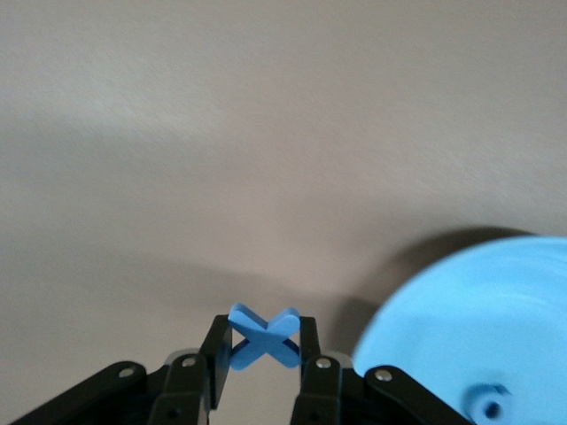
Please estimate how far the point at 180,356 lies from the point at 364,300. (Unit: mm) Digits only.

121

depth from camera for the point at 364,300
(Unit: mm) Digits only.

208

How far into the scene is the point at 384,234, counting from the camera? (Unit: mm) Digits only.

202

quick q: the point at 86,102 under 300 millimetres from the cam? Yes or no?

Yes.

Is the point at 98,204 less than 500 millimetres away from where the picture was taken? Yes or no?

Yes.

What is the direct line distance between the point at 377,389 and the point at 289,68? (Unit: mm) Digits only.

163

